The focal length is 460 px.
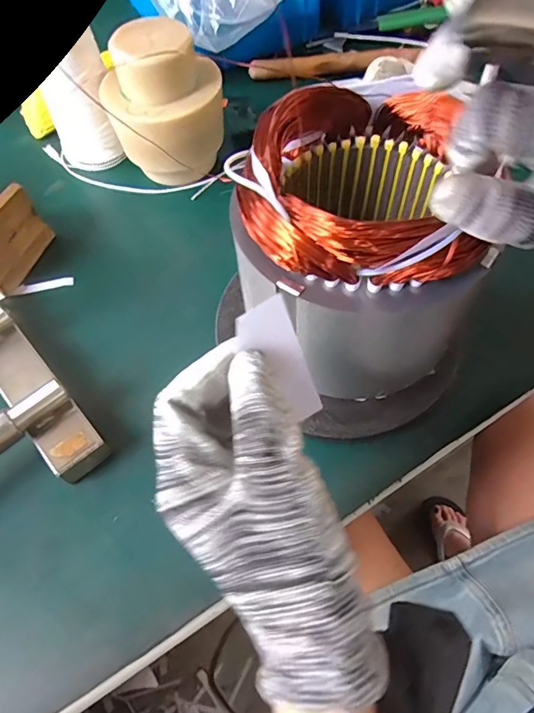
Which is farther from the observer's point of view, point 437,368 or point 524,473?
point 524,473

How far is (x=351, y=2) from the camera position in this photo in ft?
1.931

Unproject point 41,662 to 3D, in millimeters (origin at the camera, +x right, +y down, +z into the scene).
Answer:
(-138, 187, 283)

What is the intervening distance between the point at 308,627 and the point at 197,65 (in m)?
0.435

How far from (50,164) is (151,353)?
278 mm

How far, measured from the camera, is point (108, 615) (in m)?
0.301

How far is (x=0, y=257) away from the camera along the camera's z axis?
0.410m

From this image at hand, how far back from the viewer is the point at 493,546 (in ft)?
1.612

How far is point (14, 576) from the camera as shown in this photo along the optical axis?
31.0 centimetres

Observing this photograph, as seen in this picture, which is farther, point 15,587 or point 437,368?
point 437,368

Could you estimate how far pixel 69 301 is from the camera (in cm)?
41.6

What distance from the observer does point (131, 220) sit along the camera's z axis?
0.463 meters

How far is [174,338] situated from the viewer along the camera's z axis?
0.401m

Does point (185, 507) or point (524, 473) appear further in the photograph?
point (524, 473)

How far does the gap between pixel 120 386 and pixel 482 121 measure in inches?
11.89

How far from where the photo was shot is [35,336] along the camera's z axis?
0.385 meters

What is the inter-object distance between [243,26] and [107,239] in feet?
0.888

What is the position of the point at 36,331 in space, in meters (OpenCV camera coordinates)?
(-0.193, -0.021, 0.388)

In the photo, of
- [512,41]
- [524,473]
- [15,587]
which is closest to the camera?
[512,41]

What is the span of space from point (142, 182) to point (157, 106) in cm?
9.3

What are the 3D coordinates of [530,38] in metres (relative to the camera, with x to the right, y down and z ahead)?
(0.084, -0.101, 0.147)

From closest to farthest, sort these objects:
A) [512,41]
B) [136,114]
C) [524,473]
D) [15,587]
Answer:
[512,41]
[15,587]
[136,114]
[524,473]

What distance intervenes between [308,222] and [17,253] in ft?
1.059
